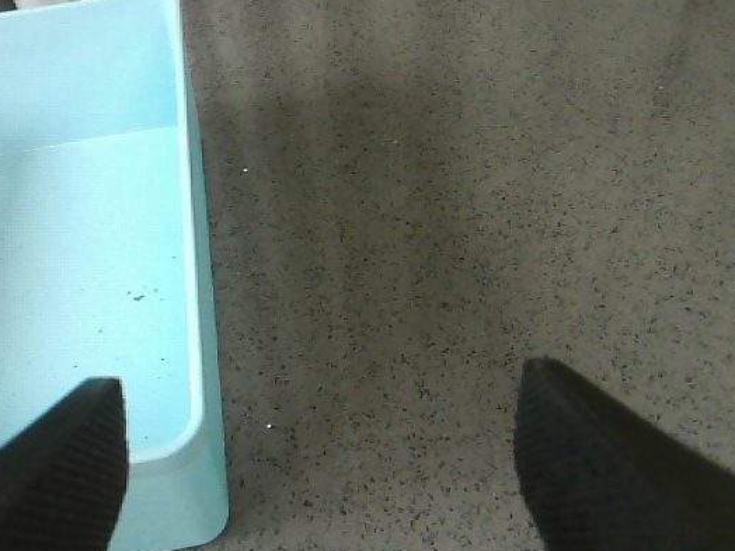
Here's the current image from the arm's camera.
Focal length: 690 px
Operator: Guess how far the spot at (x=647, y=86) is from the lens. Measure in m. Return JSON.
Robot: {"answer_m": 0.495}
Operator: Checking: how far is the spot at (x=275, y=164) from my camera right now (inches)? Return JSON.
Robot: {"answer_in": 18.3}
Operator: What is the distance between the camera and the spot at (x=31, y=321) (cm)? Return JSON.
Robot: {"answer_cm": 38.3}
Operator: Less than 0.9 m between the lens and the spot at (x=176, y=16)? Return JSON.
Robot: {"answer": true}
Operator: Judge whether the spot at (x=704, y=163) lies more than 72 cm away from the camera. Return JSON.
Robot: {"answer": false}
